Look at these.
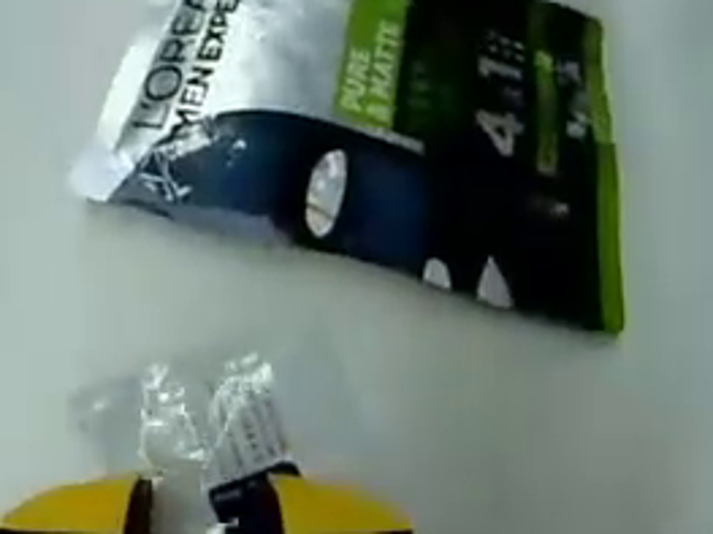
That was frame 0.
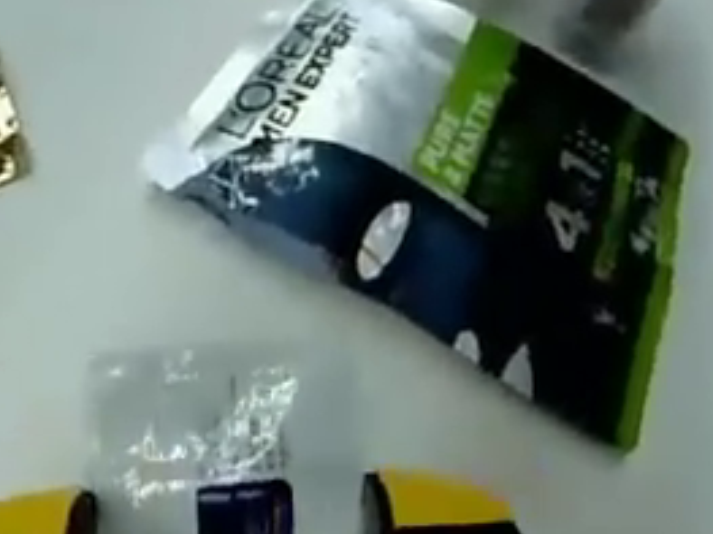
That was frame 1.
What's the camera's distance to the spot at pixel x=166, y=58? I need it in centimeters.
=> 16.7
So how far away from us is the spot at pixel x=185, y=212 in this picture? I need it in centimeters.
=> 14.8
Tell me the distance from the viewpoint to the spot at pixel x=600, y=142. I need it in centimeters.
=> 18.4
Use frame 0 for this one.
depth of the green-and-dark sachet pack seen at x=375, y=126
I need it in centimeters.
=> 15.9
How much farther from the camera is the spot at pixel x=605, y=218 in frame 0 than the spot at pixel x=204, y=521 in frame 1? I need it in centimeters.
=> 5.5
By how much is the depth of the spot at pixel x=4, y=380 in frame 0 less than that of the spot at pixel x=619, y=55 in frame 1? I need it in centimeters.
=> 9.0
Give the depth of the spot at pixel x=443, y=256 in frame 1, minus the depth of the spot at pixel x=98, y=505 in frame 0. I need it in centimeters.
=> 6.3
